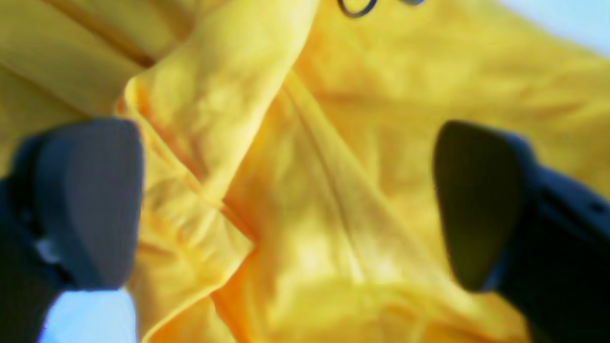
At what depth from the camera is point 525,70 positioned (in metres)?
0.17

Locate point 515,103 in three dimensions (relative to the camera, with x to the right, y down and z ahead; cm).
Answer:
(8.9, -2.9, 17.6)

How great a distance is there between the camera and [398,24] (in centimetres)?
17.5

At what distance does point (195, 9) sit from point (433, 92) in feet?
0.38

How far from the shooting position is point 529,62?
0.17m

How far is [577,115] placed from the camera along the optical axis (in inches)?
6.78

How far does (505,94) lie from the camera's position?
0.575 ft

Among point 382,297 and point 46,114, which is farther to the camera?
point 46,114

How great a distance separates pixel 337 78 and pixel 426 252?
0.09 metres

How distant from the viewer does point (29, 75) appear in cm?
20.4

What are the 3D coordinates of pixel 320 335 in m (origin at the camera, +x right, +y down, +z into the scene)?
(0.006, 0.061, 0.151)

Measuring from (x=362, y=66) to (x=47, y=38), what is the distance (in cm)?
15.9

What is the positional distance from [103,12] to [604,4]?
0.722 ft

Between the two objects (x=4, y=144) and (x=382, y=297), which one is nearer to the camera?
(x=382, y=297)

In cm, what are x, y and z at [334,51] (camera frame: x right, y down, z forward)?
(1.3, -5.3, 18.0)

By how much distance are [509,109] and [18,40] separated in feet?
0.79

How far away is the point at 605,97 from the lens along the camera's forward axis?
0.17m

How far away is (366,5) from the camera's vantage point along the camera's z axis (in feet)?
0.58

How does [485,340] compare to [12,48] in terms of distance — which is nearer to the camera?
[485,340]

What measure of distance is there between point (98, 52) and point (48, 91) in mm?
36

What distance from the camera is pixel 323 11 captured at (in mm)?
179
